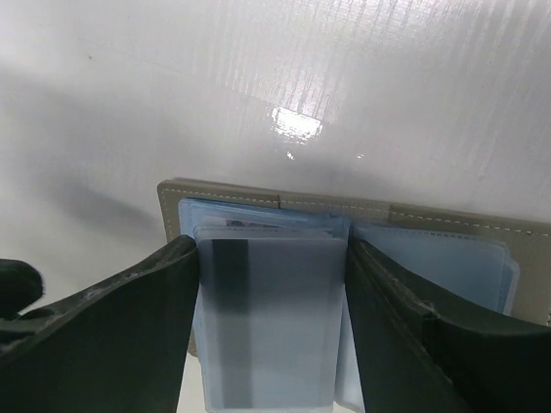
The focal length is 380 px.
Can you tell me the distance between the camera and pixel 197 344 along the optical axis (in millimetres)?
166

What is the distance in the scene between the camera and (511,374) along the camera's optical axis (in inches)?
1.91

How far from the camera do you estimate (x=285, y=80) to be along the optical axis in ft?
0.453

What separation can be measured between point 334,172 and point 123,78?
102mm

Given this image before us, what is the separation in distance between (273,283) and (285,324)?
2.0 centimetres

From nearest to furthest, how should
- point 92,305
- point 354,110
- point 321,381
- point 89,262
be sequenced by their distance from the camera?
point 92,305 < point 354,110 < point 321,381 < point 89,262

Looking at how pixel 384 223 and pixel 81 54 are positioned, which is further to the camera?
pixel 81 54

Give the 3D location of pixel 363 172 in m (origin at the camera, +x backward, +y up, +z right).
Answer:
(-0.139, 0.012, 0.032)

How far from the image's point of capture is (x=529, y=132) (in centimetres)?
11.3

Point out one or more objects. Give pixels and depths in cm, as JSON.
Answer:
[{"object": "white table", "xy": [360, 63], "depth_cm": 12.5}, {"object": "card holder", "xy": [545, 260], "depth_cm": 12.4}]

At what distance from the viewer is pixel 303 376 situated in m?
0.163

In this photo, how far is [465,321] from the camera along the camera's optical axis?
0.068 metres

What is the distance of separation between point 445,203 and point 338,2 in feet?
0.249

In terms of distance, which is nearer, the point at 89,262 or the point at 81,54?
the point at 81,54

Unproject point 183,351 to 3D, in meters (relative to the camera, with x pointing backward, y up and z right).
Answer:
(-0.122, -0.046, -0.029)

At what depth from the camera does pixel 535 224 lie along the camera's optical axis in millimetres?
122

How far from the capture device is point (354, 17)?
0.395 feet

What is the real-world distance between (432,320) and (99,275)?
0.211 meters
